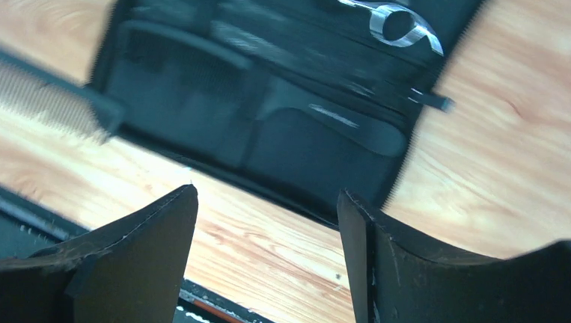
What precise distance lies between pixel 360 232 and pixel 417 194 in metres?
0.148

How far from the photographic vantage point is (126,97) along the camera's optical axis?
226 millimetres

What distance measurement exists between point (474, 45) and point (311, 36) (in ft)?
0.327

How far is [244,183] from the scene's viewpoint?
0.757ft

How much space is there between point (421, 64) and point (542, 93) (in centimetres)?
7.8

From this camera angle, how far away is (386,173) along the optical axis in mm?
215

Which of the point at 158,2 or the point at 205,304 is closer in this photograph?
the point at 158,2

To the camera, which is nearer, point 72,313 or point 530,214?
point 72,313

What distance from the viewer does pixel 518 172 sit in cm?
21.7

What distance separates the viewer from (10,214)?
319 mm

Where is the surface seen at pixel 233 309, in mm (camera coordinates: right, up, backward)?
(-50, -140, -305)

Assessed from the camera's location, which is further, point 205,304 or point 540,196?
point 205,304

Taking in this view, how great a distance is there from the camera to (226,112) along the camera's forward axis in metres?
0.220

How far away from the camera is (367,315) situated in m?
0.099

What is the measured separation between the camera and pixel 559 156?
20.9 centimetres

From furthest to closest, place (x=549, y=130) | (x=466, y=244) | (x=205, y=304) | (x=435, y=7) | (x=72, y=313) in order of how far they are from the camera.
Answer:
(x=205, y=304)
(x=466, y=244)
(x=549, y=130)
(x=435, y=7)
(x=72, y=313)

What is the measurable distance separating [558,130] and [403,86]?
0.102m

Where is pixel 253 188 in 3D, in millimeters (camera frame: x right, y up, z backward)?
(-23, -20, -232)

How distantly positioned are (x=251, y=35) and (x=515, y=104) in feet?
0.573

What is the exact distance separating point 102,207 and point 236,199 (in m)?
0.132

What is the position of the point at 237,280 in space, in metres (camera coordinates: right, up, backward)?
(-0.043, -0.107, -0.290)

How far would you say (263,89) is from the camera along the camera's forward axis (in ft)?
0.701

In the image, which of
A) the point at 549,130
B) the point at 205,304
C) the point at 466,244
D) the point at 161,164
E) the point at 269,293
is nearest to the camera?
the point at 549,130
